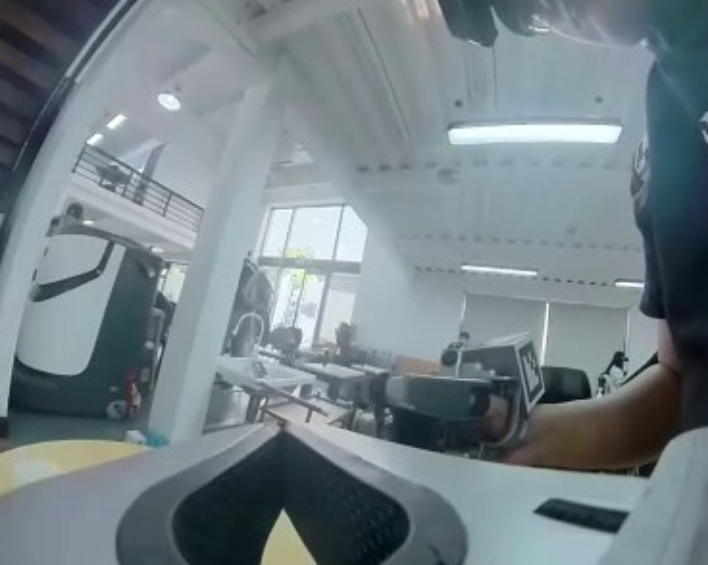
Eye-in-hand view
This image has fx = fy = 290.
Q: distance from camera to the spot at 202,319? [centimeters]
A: 121.9
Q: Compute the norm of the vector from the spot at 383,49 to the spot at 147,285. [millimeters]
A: 2080
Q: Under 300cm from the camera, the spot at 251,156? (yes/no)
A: Yes
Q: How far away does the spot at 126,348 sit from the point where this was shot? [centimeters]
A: 117.4
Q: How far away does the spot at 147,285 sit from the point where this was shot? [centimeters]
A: 127.3
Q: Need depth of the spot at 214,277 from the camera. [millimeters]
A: 1254
